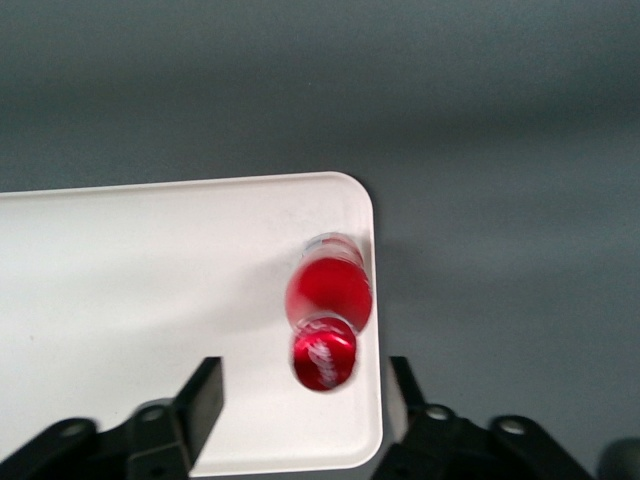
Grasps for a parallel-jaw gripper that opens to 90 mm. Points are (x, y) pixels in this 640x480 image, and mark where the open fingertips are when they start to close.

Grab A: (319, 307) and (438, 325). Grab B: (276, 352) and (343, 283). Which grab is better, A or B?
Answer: B

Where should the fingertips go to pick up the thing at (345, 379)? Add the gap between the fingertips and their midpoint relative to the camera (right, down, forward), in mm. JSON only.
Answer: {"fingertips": [[272, 334], [376, 330]], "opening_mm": 50, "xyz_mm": [0, 44, 184]}

